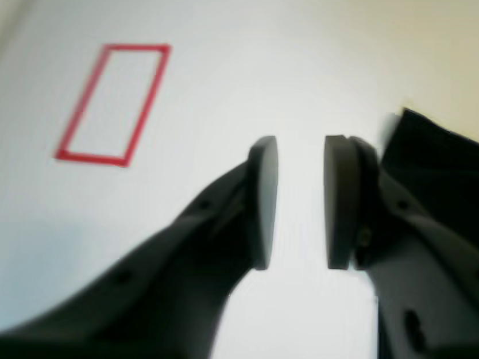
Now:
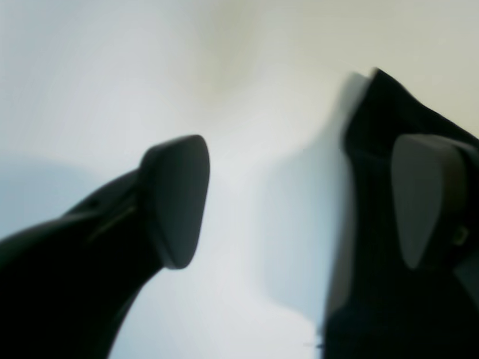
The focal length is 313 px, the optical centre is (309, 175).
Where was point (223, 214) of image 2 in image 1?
[312, 212]
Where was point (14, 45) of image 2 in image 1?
[192, 123]
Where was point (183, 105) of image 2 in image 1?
[285, 146]
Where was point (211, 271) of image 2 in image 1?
[306, 246]
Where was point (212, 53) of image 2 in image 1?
[300, 111]
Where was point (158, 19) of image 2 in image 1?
[267, 95]
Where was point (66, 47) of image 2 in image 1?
[219, 120]
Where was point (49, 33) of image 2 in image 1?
[209, 113]
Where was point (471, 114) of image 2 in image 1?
out of view
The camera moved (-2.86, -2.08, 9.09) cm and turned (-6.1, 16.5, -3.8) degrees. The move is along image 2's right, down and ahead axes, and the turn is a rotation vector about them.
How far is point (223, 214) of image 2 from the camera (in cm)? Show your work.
In image 1: (312, 212)
Lens distortion: small
With the camera's turn undone = (312, 212) rotated by (6.1, -16.5, 3.8) degrees = (218, 176)
Disparity in y = 176 - 214 = -38 px
Pixels from centre = 176 - 175 = 1 px
Depth = (focal length * move down - pixels from centre * move ahead) / disparity = (313 * (-2.08) - 1 * 9.09) / (-38) = (-651.04 - 9.09) / (-38) = -660.13 / (-38) = 17.4 cm
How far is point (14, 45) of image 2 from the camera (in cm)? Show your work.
In image 1: (192, 123)
Lens distortion: too large to triangulate
Depth by eye ≈ 18.5 cm
